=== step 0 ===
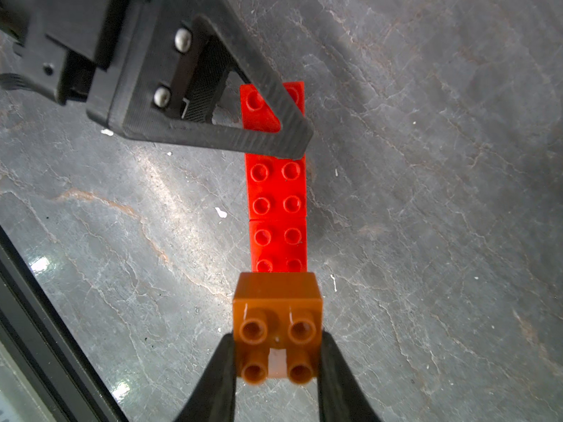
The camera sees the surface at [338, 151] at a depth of one hundred ninety-nine millimetres.
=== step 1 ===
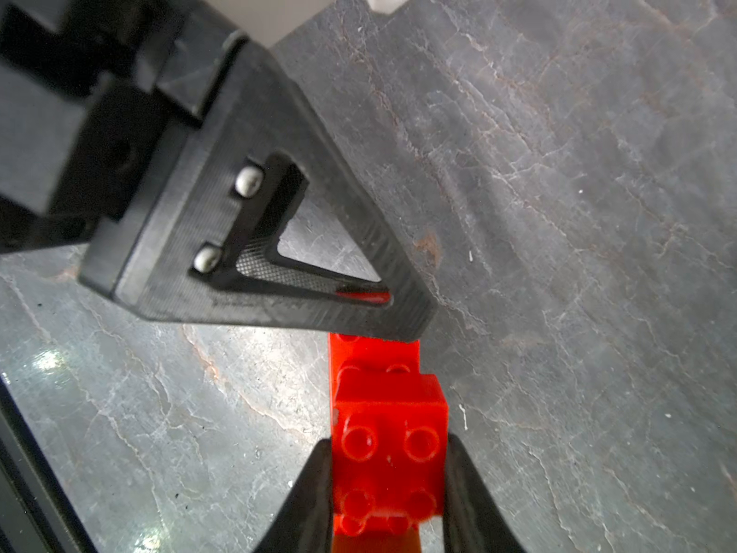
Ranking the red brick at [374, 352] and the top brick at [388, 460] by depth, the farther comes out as the red brick.
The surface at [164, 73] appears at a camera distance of sixty-six millimetres.
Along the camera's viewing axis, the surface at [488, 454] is one hundred eighty-six millimetres out.
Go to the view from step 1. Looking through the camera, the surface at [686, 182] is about one hundred sixty-seven millimetres away.
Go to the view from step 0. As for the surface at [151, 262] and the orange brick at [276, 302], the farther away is the surface at [151, 262].
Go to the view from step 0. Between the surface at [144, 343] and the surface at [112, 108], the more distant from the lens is the surface at [144, 343].
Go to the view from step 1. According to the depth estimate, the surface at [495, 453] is one hundred eighty-six millimetres from the camera.
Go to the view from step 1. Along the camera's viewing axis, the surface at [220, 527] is two hundred three millimetres out.
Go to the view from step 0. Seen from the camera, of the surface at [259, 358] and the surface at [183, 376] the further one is the surface at [183, 376].
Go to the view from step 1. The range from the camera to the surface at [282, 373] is one hundred ninety-three millimetres.
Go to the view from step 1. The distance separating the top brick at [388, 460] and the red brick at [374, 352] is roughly thirty-one millimetres.
